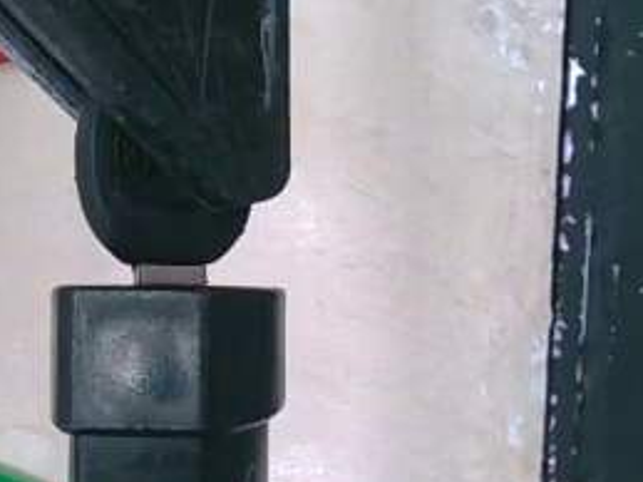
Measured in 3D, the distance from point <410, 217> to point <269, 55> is 11 in.
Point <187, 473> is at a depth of 5 in.
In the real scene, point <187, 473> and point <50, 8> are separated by 2 in, point to point.
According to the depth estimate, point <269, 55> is 5 in from the camera.
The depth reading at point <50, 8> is 5 in.
